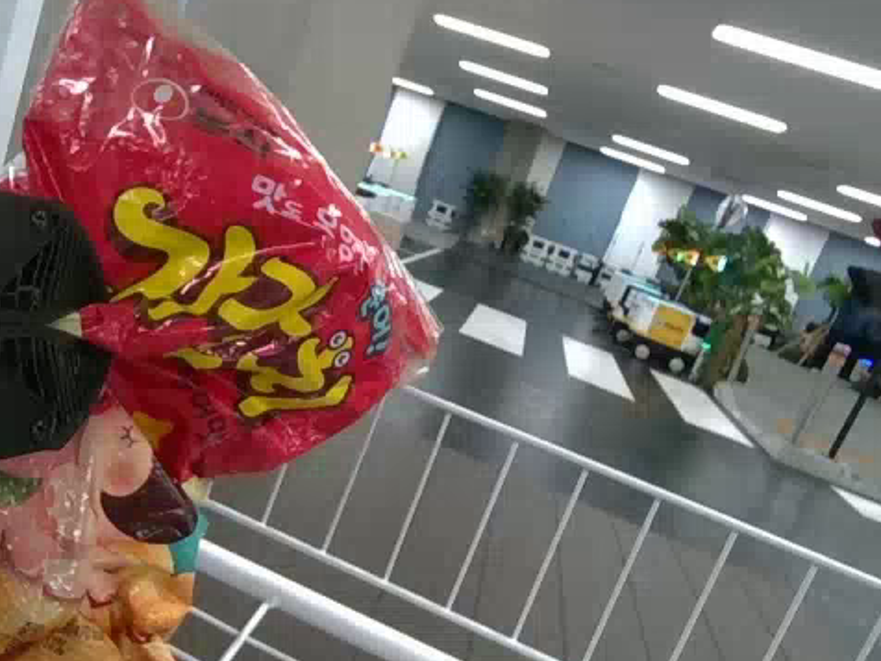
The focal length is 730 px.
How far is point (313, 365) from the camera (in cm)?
22.6
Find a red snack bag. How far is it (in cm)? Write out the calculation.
Location: (267, 315)
Opposite edges: (58, 44), (331, 433)
Size in the image = sqrt((331 - 58)**2 + (433 - 44)**2) = 475 px
Real size ~ 14.6 cm
Distance = focal length * real size / size in the image = 730 * 14.6 / 475 = 22.4 cm
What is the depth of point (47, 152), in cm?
19.8
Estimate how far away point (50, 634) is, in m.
0.185
